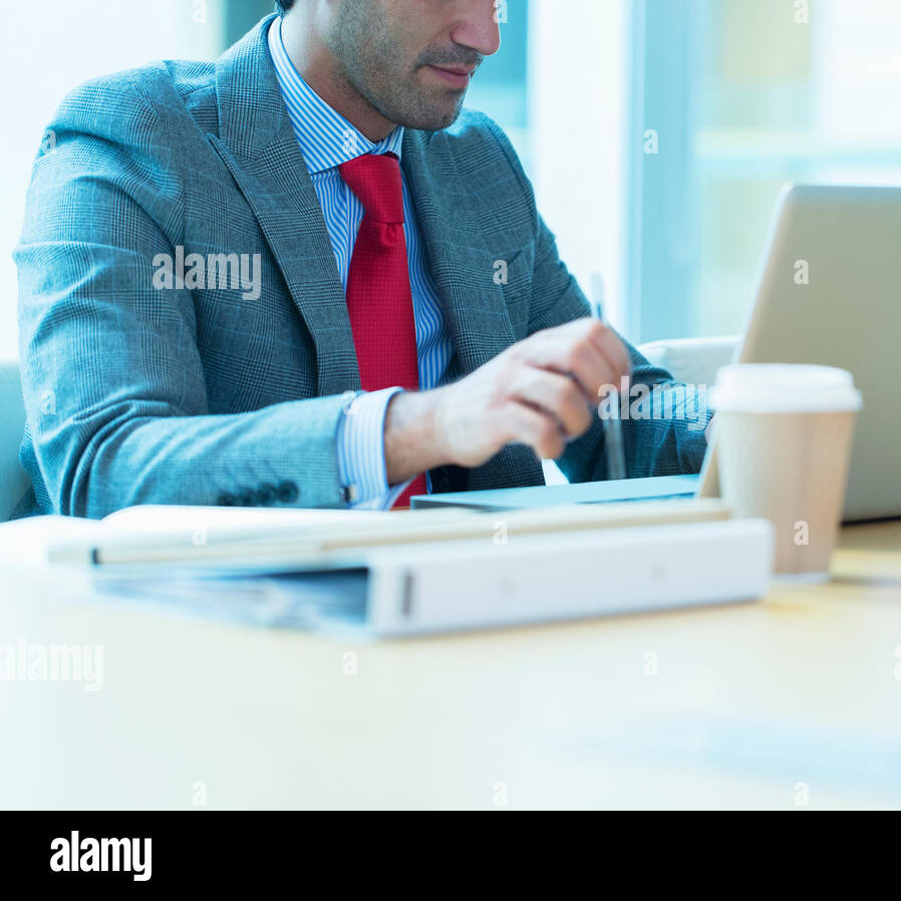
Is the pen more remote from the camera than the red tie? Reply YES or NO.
NO
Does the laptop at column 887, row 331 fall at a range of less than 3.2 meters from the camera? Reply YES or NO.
YES
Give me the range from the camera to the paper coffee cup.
1.20 meters
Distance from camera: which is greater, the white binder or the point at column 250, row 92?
the point at column 250, row 92
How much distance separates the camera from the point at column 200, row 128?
1.72 meters
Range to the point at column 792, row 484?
1.20 meters
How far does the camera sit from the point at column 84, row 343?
1.54 meters
